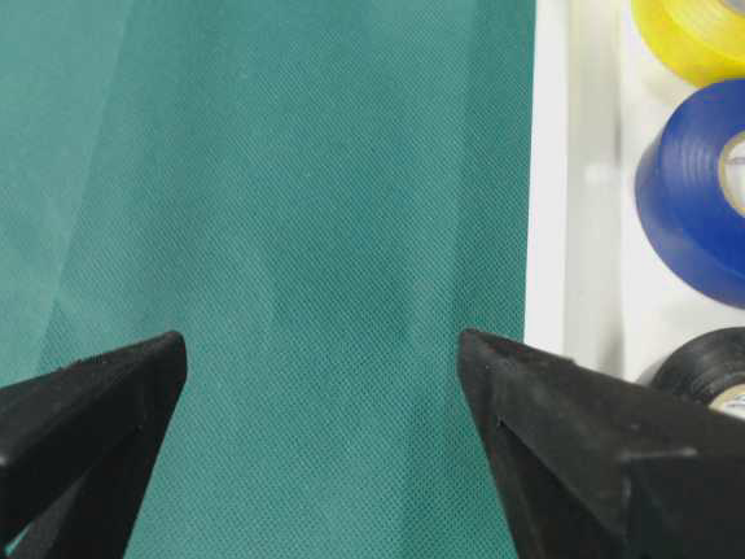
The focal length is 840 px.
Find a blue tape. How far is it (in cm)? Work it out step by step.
Pixel: (695, 227)
Edges: (689, 97), (689, 284)
Size in the image = 284 − 97 = 187 px
Real size ≈ 5.9 cm
Distance = focal length × real size / size in the image = 840 × 5.9 / 187 = 26.5 cm
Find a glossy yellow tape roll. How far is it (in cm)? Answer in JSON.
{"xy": [695, 35], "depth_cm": 27.8}
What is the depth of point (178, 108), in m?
0.28
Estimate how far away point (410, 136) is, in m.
0.28
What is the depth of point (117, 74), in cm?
28.3
